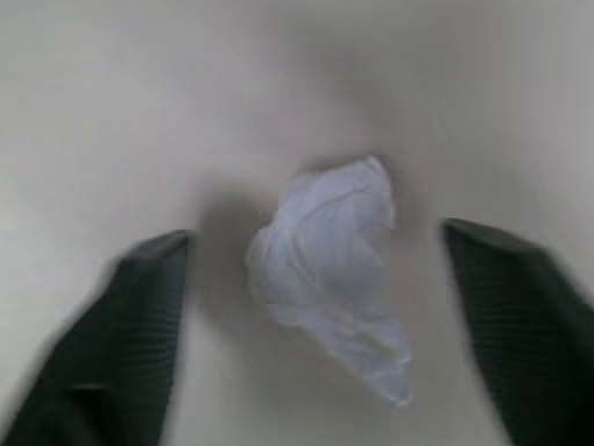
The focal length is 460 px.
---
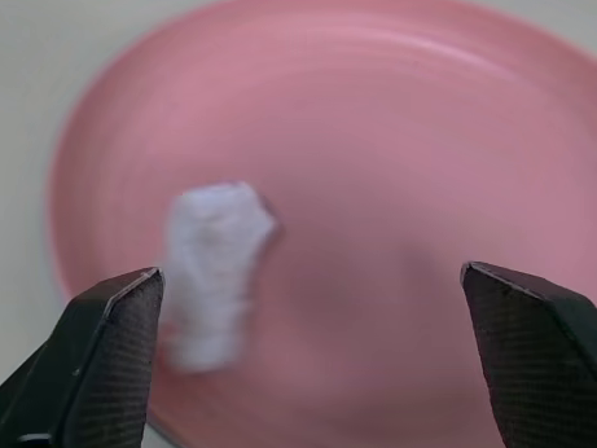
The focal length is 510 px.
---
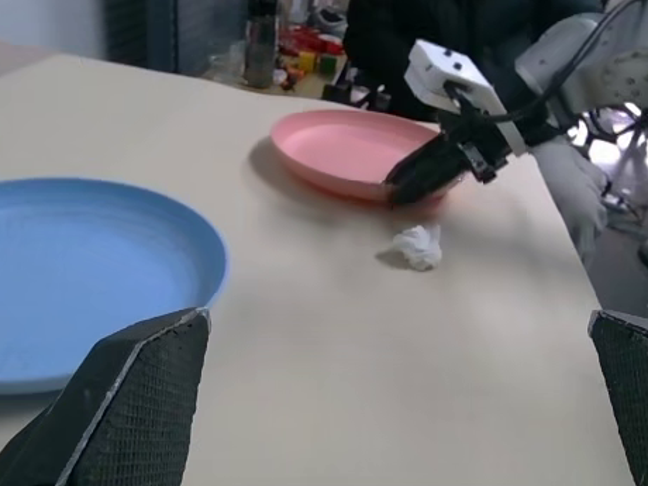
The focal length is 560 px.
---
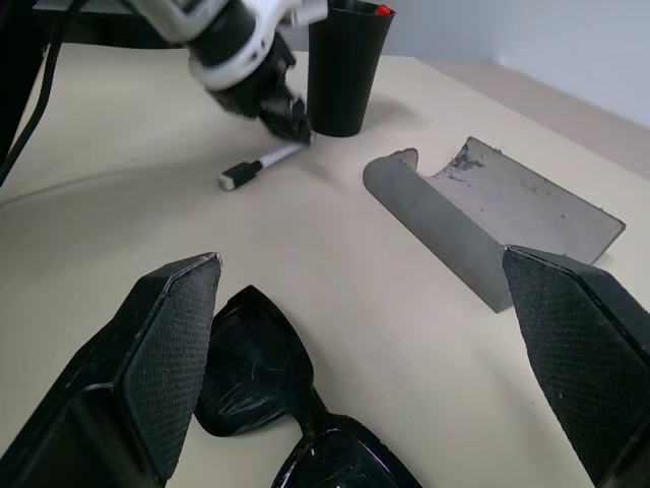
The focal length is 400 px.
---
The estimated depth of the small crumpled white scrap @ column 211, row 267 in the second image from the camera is 149 mm.
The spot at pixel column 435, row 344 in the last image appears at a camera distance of 223 mm.
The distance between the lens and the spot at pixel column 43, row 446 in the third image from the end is 53 mm.
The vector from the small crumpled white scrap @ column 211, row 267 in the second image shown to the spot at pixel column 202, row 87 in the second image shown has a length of 85 mm.
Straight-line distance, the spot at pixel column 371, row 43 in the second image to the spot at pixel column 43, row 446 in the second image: 216 mm.
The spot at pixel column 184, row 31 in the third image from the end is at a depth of 198 mm.
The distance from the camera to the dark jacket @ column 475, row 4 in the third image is 1051 mm.
